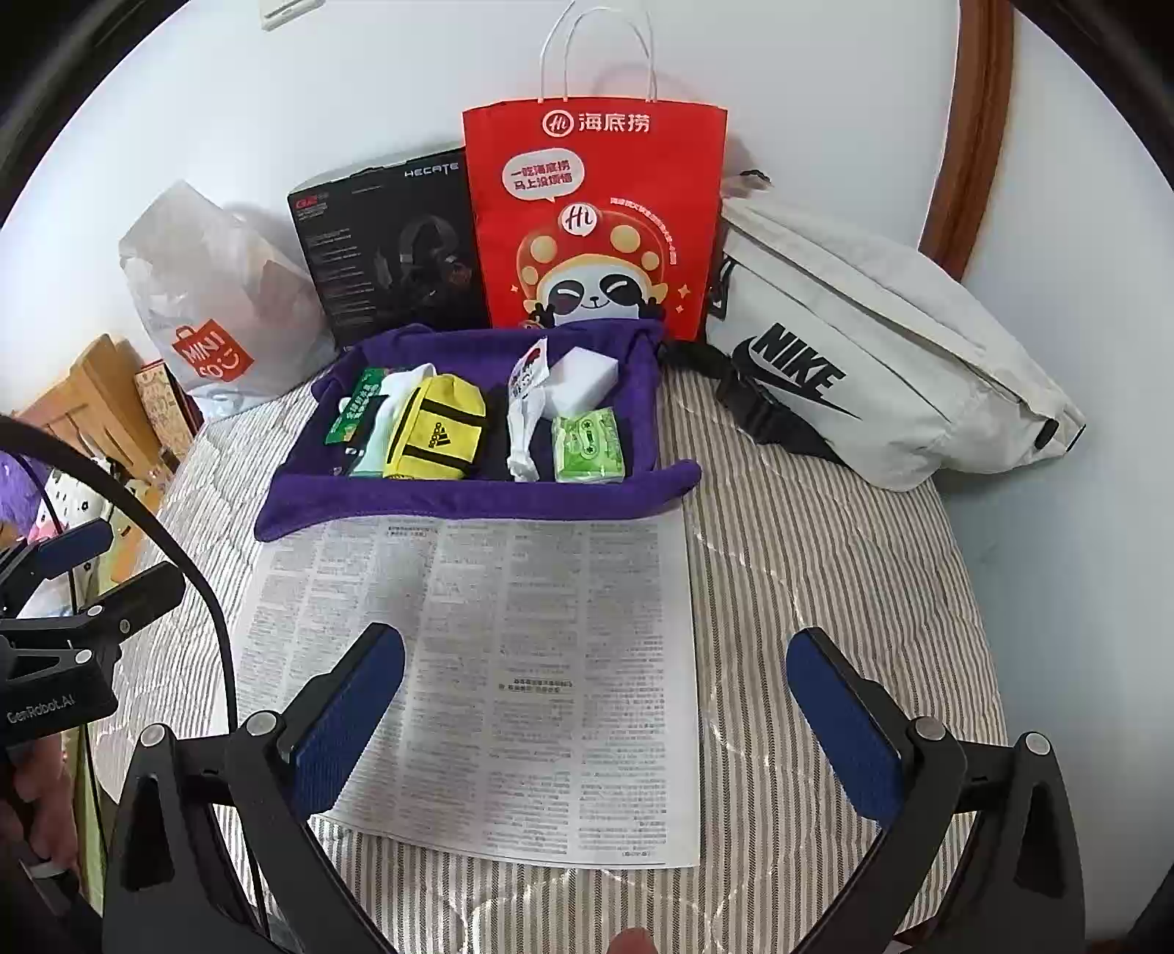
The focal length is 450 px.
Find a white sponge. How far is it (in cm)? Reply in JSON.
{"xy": [585, 376], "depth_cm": 40.5}
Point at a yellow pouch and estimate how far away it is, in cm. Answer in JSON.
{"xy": [442, 422], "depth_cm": 37.4}
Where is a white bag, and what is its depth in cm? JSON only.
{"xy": [850, 326], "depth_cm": 31.3}
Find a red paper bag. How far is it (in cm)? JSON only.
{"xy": [596, 200], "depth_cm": 34.8}
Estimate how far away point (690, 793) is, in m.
0.23
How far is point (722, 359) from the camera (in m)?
0.44
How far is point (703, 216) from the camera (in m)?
0.35
